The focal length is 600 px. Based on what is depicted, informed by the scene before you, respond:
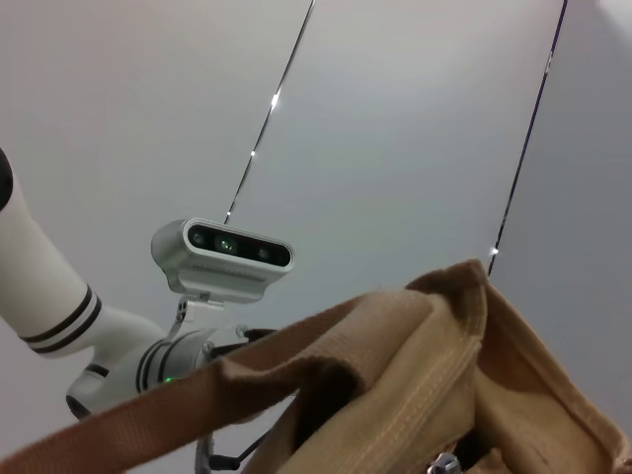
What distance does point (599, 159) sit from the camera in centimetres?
81.9

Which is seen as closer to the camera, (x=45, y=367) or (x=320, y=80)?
(x=45, y=367)

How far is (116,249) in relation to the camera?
31.22 inches

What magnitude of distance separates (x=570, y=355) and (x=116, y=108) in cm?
66.3

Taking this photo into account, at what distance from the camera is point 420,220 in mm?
931

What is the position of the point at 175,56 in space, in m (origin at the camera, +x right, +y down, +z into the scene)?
(-0.204, -0.252, 0.834)

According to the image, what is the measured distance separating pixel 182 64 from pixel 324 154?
236 mm

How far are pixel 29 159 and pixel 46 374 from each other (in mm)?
271

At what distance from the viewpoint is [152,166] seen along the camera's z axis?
81.5cm

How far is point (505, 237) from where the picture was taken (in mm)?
959

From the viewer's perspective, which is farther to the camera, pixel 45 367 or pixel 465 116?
pixel 465 116

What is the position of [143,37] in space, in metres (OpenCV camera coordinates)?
(-0.244, -0.275, 0.823)

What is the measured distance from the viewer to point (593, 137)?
0.847m

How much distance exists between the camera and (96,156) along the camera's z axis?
79.3cm

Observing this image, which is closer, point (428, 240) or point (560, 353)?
point (560, 353)

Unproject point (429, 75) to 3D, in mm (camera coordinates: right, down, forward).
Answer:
(169, -259, 954)

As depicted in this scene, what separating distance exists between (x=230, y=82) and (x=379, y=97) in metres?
0.230

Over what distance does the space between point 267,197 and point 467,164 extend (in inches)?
13.11

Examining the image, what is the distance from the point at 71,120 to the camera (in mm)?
787

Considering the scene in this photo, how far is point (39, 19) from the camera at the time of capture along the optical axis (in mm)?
783

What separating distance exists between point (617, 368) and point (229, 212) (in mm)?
521
